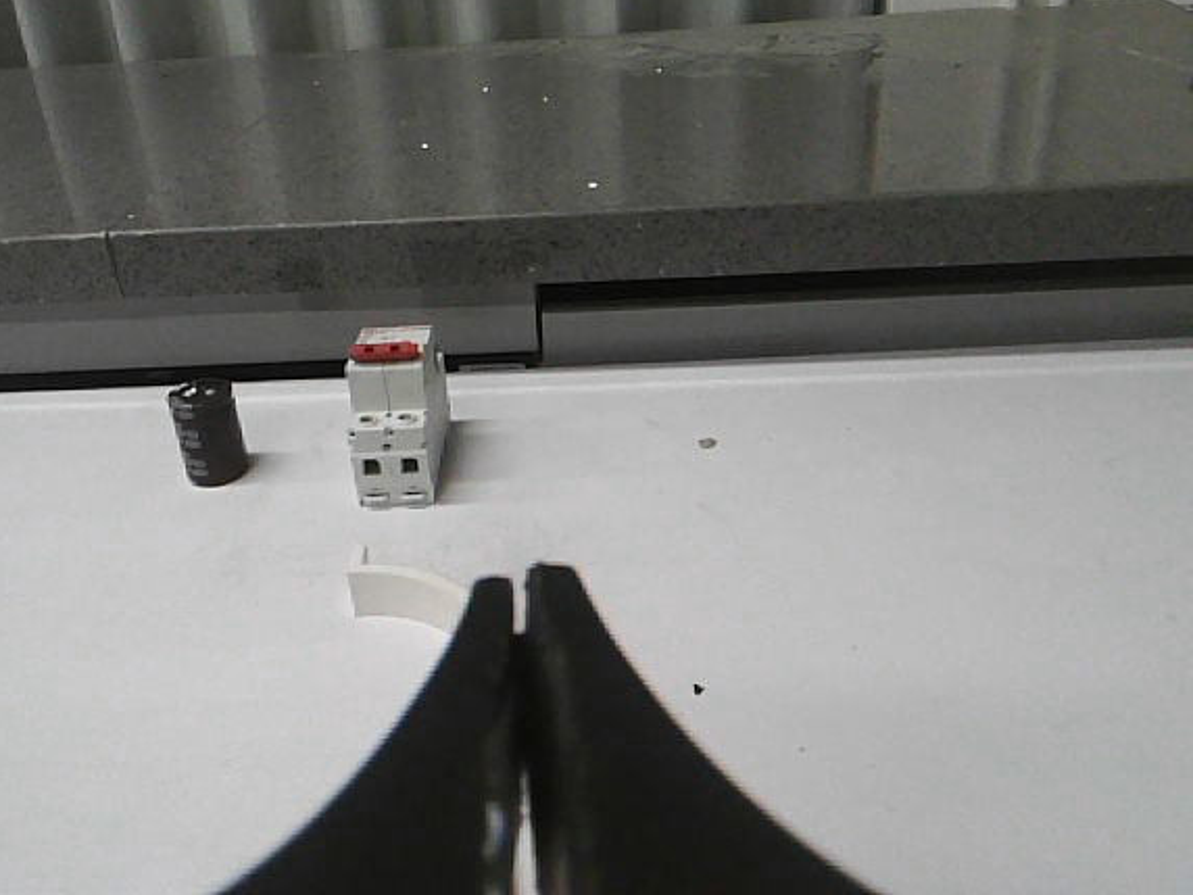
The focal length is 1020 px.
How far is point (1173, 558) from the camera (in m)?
0.41
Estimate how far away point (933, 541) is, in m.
0.43
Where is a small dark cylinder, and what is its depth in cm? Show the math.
Position in the image: (203, 409)
Edges: (196, 380), (222, 484)
Size in the image = sqrt((222 - 196)^2 + (484 - 380)^2) = 107 px
Real size ≈ 5.2 cm
Depth = focal length * real size / size in the image = 1020 * 5.2 / 107 = 49.6 cm
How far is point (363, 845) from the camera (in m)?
0.07
